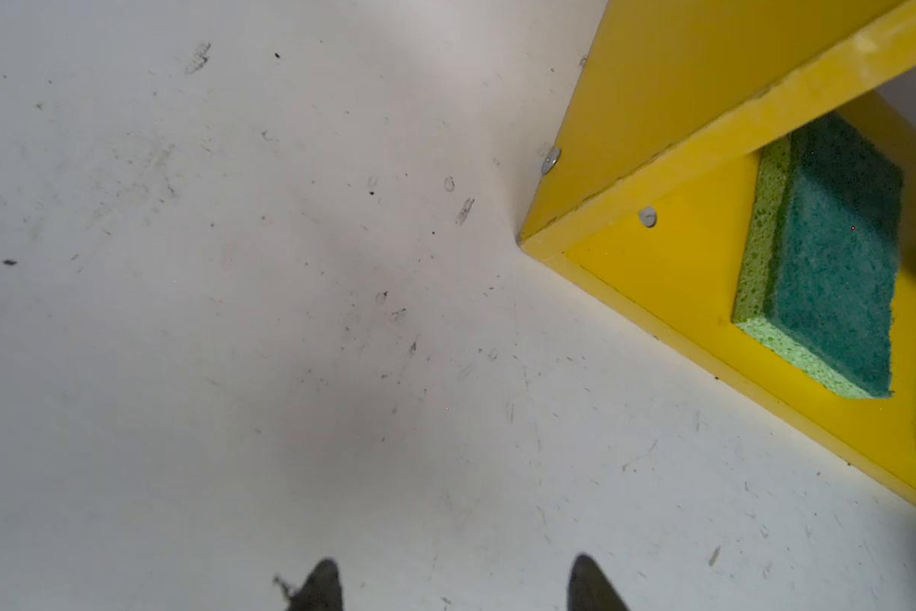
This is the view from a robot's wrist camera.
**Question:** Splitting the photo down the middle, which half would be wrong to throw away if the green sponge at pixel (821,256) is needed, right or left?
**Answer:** right

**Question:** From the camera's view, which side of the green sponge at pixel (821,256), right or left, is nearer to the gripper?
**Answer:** left

